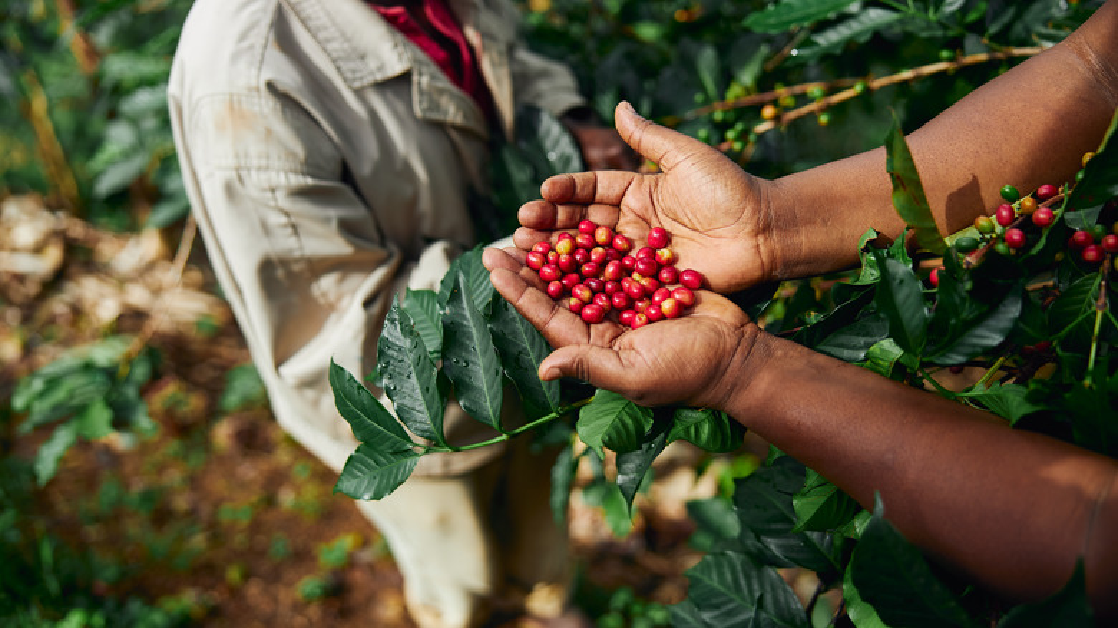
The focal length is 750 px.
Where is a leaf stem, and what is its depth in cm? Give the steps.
Location: (510, 432)
Edge pixels: (422, 453), (592, 400)
Apparent span = √((592 - 422)² + (453 - 400)²) = 178 px
Real span ≈ 11.5 cm
Depth = focal length · real span / apparent span = 750 · 11.5 / 178 = 48.5 cm
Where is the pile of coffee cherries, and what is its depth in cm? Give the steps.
Location: (615, 276)
Edge pixels: (528, 257), (694, 293)
Apparent span = √((694 - 528)² + (293 - 257)²) = 170 px
Real span ≈ 13.1 cm
Depth = focal length · real span / apparent span = 750 · 13.1 / 170 = 57.8 cm
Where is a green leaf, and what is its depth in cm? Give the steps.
Location: (472, 356)
Edge pixels: (457, 270), (488, 425)
Apparent span = √((488 - 457)² + (425 - 270)²) = 158 px
Real span ≈ 10.0 cm
Depth = focal length · real span / apparent span = 750 · 10.0 / 158 = 47.5 cm
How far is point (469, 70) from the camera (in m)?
0.79
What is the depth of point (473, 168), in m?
0.79
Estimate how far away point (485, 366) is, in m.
0.48
